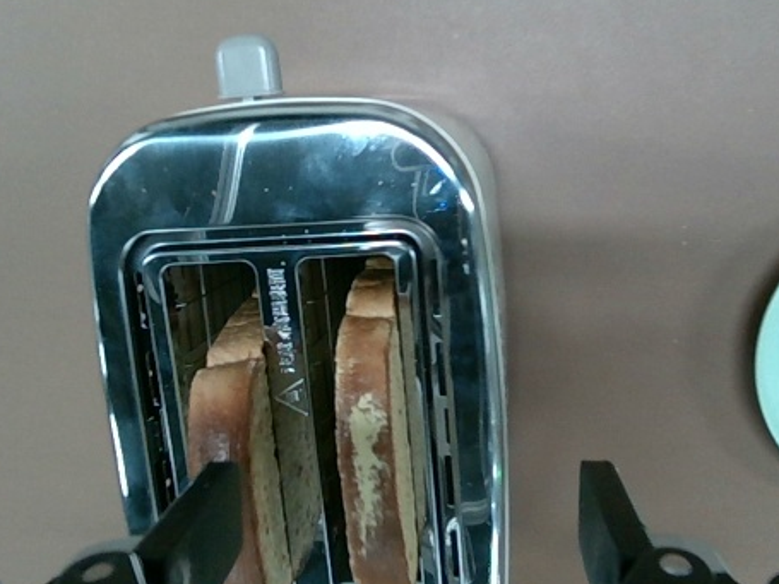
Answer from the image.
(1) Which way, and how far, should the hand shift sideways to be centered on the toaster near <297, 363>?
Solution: Left 0.048 metres.
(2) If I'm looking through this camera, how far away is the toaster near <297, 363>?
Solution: 0.247 metres.
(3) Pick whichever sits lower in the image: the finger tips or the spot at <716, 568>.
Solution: The spot at <716, 568>.
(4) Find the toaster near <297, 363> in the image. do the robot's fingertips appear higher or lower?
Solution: Lower.
